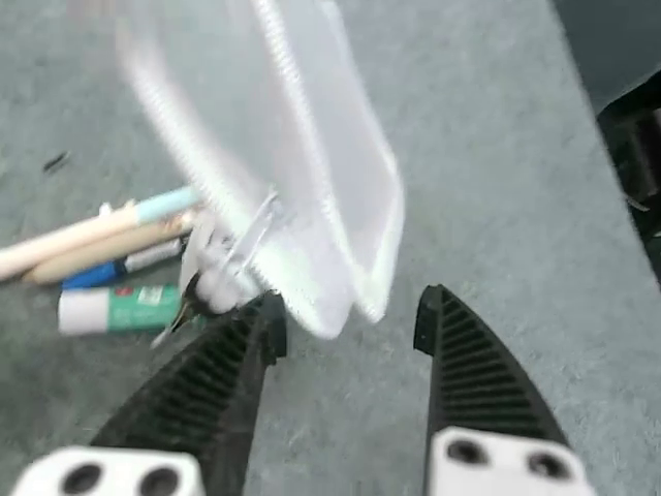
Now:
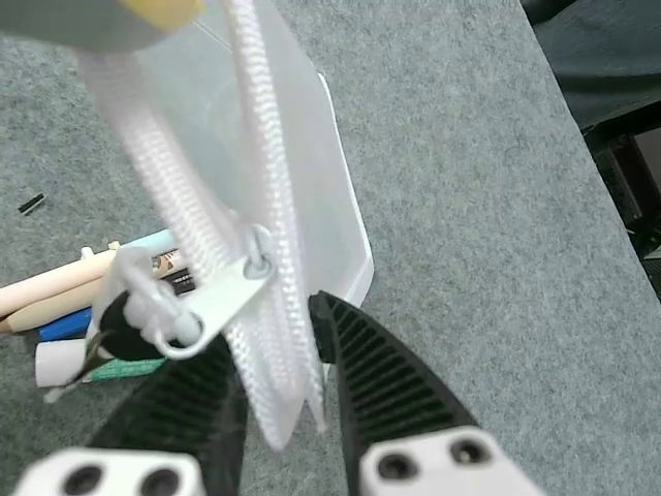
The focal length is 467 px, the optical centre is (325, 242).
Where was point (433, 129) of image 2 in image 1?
[444, 94]
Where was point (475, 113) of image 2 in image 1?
[487, 77]
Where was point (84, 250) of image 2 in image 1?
[102, 208]
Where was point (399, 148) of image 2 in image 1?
[408, 113]
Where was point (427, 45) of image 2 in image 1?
[442, 10]
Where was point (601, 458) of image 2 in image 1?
[585, 421]
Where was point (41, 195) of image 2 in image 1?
[63, 156]
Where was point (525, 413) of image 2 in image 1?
hidden
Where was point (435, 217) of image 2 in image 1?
[440, 180]
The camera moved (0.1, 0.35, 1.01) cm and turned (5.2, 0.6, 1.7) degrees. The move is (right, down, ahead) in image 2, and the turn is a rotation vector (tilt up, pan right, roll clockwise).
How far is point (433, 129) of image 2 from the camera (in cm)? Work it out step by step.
Match in image 1: (444, 94)
Lens distortion: small
With the camera's turn undone = (444, 94) rotated by (-5.2, -0.6, -1.7) degrees = (432, 136)
Parallax in y = 136 - 129 = 7 px, too small to triangulate
Estimated depth: about 33.8 cm
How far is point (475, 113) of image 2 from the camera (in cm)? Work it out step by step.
Match in image 1: (487, 77)
Lens distortion: small
With the camera's turn undone = (487, 77) rotated by (-5.2, -0.6, -1.7) degrees = (473, 119)
Parallax in y = 119 - 113 = 6 px, too small to triangulate
Estimated depth: about 35.8 cm
